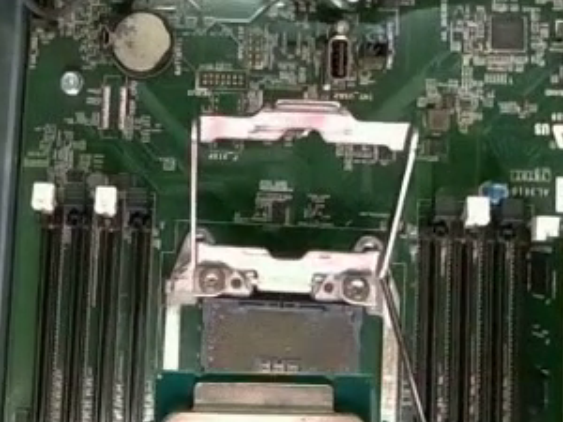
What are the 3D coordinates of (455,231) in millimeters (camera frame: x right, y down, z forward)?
(54, 6, 249)

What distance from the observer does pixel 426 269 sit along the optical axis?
0.822 ft

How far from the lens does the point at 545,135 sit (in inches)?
10.17

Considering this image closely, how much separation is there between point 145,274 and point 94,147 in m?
0.046

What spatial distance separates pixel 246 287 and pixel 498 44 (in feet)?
0.383

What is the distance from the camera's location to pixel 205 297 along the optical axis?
24.5cm

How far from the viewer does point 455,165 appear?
0.256 m

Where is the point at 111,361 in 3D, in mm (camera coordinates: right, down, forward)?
(-56, 50, 244)

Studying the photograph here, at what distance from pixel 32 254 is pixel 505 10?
179mm

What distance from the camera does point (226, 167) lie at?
0.250 meters

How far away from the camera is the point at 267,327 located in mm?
246

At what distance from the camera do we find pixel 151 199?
0.806 feet

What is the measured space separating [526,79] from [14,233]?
179 mm

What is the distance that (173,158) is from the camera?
24.9cm

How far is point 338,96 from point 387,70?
18 mm

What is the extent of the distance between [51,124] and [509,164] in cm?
15.4

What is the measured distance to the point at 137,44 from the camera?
243mm

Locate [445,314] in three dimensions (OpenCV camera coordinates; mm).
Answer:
(52, 33, 253)
